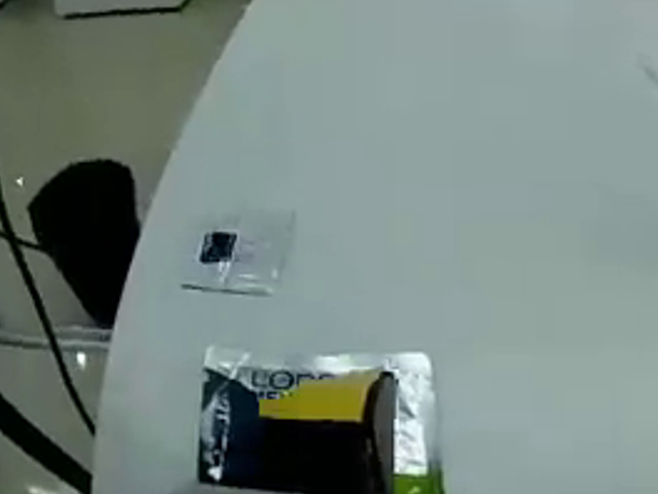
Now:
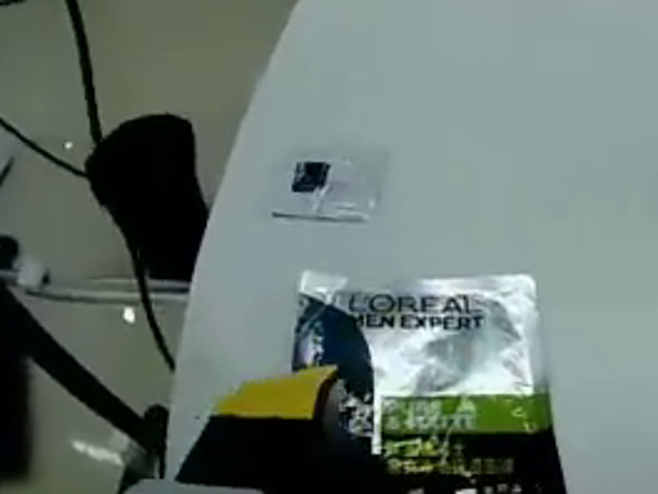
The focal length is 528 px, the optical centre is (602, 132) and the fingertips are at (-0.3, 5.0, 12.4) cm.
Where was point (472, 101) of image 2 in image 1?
[380, 165]
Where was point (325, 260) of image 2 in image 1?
[229, 334]
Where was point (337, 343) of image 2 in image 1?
[241, 417]
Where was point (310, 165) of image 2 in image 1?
[217, 236]
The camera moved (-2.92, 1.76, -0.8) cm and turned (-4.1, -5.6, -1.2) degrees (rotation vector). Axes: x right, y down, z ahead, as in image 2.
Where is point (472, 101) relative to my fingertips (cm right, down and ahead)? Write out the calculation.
Same point in image 1: (380, 165)
Lens distortion: too large to triangulate
Depth by eye ~ 36.5 cm
Right of the camera ~ -9.2 cm
Down from the camera ~ -2.2 cm
From the fingertips = (right, down, depth) - fingertips = (-9.2, -2.2, 36.5) - (-0.3, 5.0, 12.4) = (-8.9, -7.2, 24.1) cm
Would the fingertips close on that exact spot? no
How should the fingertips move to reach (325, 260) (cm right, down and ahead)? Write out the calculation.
Same point in image 1: (229, 334)
Lens distortion: too large to triangulate
Depth by eye ~ 23.7 cm
Right of the camera ~ -14.1 cm
Down from the camera ~ 6.5 cm
From the fingertips = (right, down, depth) - fingertips = (-14.1, 6.5, 23.7) - (-0.3, 5.0, 12.4) = (-13.8, 1.5, 11.3) cm
Would the fingertips close on that exact spot? no
